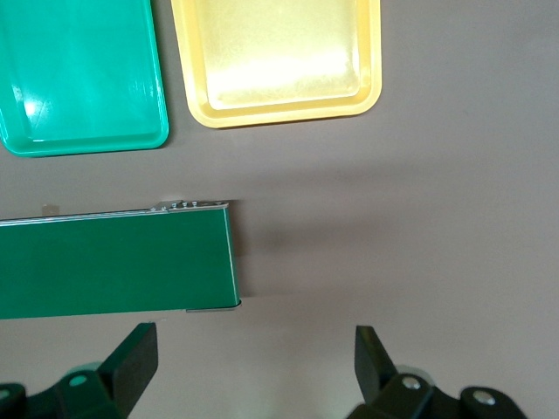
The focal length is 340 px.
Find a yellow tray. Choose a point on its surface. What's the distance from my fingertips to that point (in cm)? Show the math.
Where the fingertips would meet: pixel (259, 334), depth: about 16.4 cm
Yellow tray: pixel (265, 61), depth: about 47.1 cm
Forward = object depth - fingertip depth = 47.1 - 16.4 = 30.7 cm
Right of the fingertips: about -1.3 cm
Down from the fingertips: about -26.9 cm
Distance = sqrt(forward^2 + right^2 + down^2) = sqrt(30.7^2 + (-1.3)^2 + (-26.9)^2) = 40.8 cm
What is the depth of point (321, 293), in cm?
56.3
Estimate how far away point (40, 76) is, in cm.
48.9
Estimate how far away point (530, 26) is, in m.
0.45
